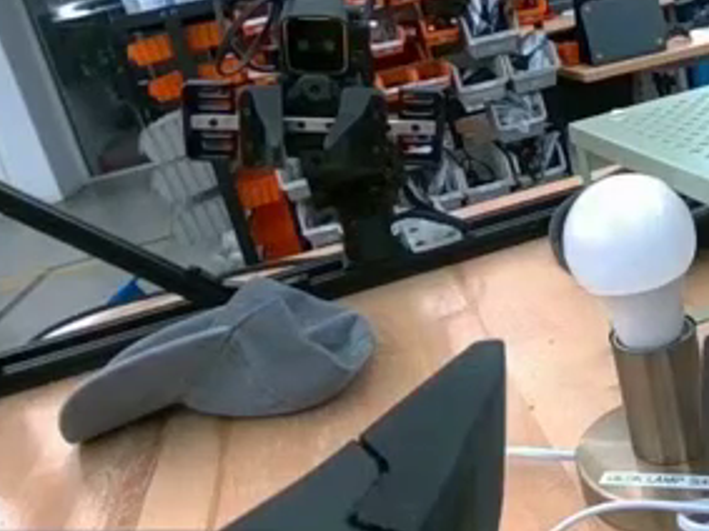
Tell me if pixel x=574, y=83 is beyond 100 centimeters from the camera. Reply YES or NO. YES
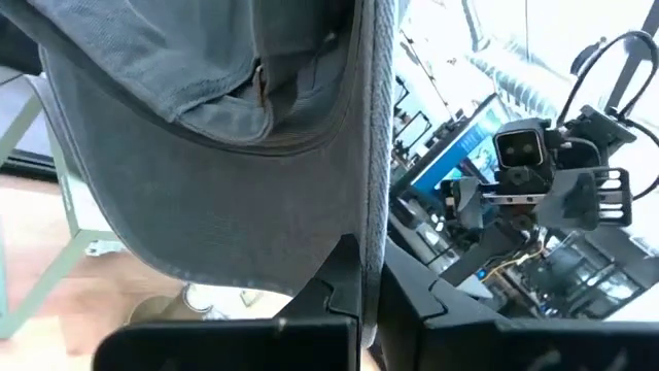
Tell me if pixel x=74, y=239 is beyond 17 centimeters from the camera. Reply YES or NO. YES
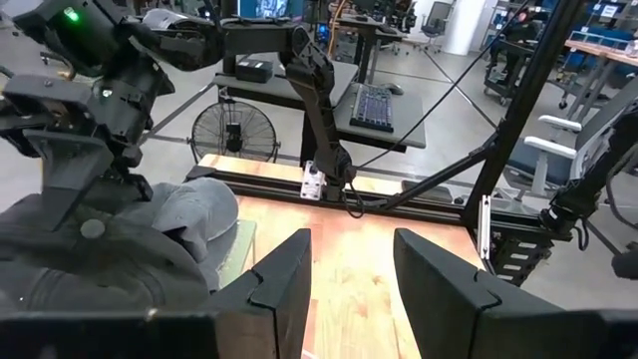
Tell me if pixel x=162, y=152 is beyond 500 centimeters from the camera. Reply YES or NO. NO
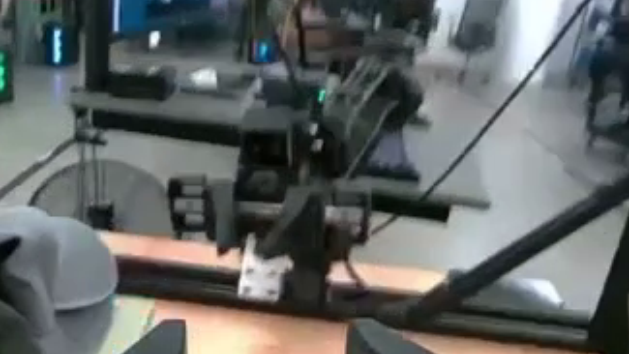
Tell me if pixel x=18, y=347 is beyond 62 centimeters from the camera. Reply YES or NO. NO
